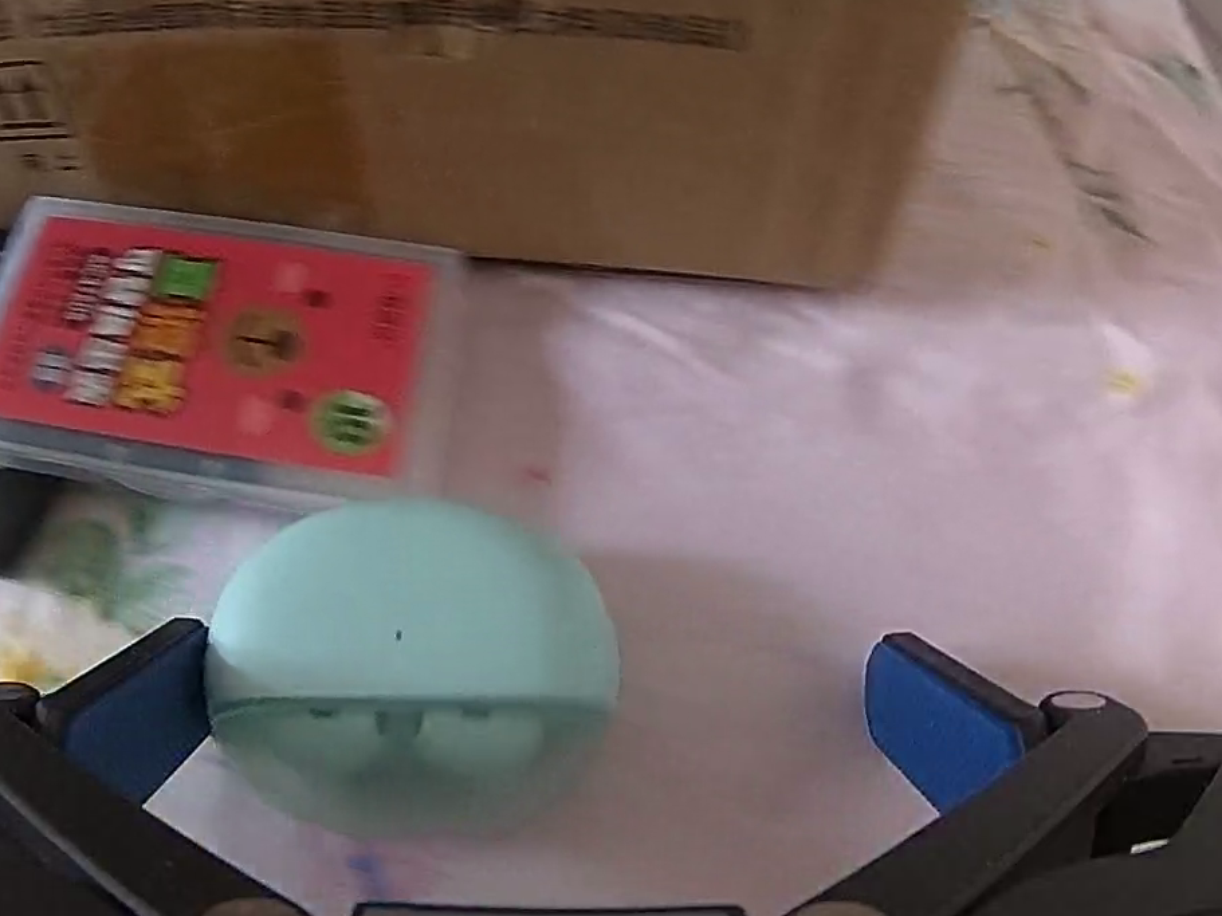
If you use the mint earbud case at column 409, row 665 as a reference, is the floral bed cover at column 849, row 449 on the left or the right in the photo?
right
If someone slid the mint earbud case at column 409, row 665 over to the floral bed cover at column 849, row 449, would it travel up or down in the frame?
up
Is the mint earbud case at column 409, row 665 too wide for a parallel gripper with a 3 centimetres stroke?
yes
